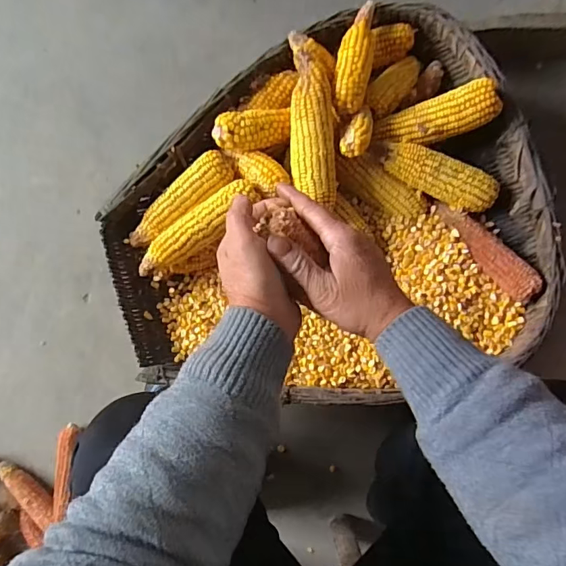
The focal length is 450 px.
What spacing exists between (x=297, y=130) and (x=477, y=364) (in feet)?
1.395

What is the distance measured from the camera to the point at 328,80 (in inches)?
24.92

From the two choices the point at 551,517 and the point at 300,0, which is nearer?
the point at 551,517

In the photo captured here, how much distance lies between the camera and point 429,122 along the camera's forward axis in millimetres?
641

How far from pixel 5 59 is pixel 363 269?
81.4cm

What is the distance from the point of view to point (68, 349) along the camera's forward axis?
2.386ft

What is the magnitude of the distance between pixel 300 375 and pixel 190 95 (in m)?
0.519

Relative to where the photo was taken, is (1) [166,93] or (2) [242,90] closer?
(2) [242,90]

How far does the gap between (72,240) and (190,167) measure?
257 mm

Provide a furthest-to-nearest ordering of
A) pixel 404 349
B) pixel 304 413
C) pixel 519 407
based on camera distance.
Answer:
pixel 304 413
pixel 404 349
pixel 519 407

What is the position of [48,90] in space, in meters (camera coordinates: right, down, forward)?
(-0.407, -0.331, 0.792)

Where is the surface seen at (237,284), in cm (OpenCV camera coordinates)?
(-3.3, 0.1, 32.6)

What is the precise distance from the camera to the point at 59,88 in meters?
0.793

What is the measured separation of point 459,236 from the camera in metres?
0.657

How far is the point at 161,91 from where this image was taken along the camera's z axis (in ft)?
2.652

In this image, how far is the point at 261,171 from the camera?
0.637 metres

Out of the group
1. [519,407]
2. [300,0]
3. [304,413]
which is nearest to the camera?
[519,407]

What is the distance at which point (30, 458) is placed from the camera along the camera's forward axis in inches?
27.05

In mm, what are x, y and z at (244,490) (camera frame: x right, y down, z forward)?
(-26, 139, 291)

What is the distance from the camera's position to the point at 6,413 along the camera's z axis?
70.2cm

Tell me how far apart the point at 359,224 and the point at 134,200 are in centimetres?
32.8

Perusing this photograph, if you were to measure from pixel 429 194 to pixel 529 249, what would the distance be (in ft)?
0.498

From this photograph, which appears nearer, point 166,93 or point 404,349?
point 404,349
